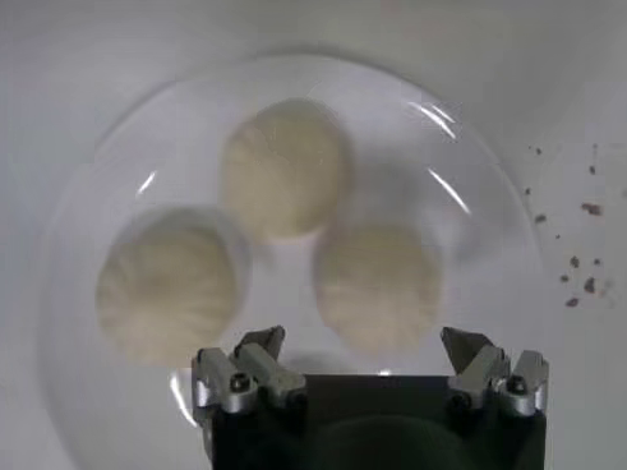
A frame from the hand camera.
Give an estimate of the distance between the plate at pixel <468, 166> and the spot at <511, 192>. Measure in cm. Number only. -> 3.4
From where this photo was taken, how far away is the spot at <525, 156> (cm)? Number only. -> 28.8
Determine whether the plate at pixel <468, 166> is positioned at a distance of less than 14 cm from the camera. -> no
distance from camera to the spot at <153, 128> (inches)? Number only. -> 10.6
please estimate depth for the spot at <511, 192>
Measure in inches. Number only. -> 10.7
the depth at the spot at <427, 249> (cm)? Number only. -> 28.0
